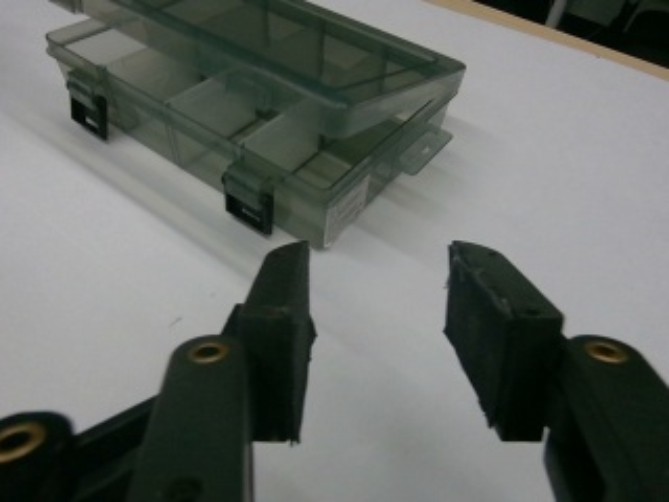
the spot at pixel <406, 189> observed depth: 256mm.
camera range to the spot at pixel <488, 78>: 341mm.
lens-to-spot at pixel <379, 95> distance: 204mm.
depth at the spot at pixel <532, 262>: 229mm.
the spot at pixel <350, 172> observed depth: 200mm.
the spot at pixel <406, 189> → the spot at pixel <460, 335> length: 173mm.
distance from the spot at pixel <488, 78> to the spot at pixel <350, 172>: 203mm.
